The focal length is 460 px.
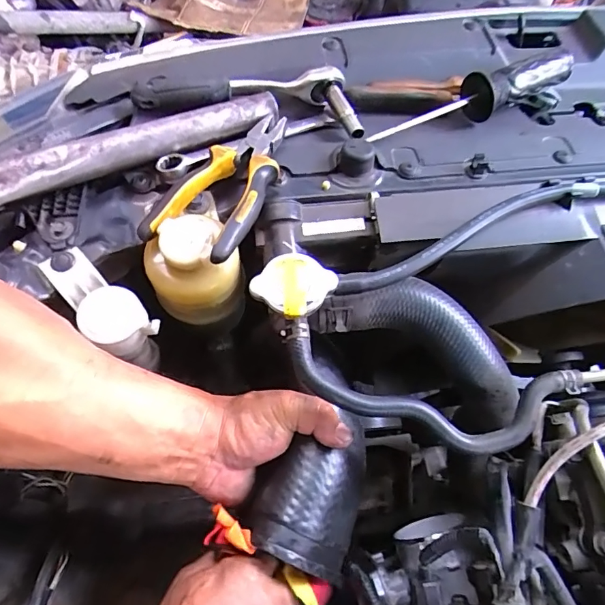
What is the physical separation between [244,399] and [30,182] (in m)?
0.235

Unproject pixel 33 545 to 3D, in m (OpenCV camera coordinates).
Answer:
(-0.249, 0.224, 0.422)

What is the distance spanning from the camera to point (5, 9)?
1.553 m

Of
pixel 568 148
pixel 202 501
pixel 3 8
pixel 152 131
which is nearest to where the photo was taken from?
pixel 152 131

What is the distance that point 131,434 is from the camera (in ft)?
0.978

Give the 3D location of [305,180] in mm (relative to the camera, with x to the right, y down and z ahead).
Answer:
(3, -107, 401)

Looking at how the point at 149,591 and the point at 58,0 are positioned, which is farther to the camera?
the point at 58,0

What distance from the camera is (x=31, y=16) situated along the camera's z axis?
1.496 meters

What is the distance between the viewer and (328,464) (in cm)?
33.9

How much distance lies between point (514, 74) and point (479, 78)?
0.038m

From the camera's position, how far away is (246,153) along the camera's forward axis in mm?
396

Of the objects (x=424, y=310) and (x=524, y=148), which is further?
(x=524, y=148)

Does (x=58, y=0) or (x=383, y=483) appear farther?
(x=58, y=0)

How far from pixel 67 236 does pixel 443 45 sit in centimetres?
42.0

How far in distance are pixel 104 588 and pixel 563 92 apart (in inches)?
26.66

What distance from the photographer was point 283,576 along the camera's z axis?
32.6cm

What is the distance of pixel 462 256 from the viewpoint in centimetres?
37.6

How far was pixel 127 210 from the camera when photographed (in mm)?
382

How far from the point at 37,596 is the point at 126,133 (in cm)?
37.8

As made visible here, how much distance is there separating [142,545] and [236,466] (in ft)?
0.635

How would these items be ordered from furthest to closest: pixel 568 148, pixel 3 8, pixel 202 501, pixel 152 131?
1. pixel 3 8
2. pixel 202 501
3. pixel 568 148
4. pixel 152 131

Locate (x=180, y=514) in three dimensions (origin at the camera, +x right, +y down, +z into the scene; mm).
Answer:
(-121, 212, 457)

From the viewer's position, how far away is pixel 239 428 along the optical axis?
32.6 centimetres
